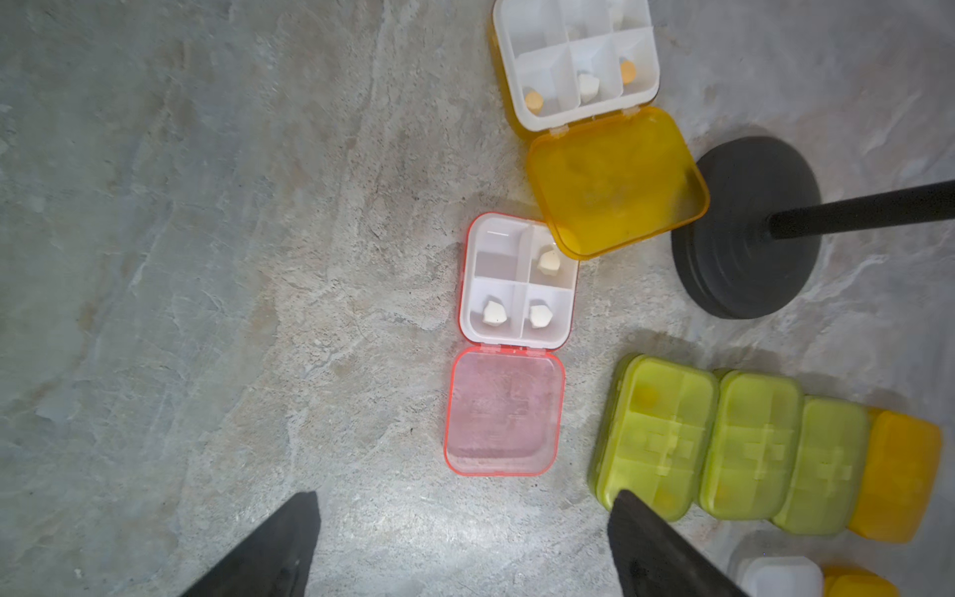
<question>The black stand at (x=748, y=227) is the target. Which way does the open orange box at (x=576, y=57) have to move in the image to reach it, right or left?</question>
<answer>right</answer>
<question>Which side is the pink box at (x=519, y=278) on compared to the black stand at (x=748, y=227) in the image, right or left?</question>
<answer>left</answer>
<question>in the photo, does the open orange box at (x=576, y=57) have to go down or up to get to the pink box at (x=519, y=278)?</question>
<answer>down</answer>
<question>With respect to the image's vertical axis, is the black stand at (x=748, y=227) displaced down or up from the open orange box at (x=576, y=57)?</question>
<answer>down</answer>
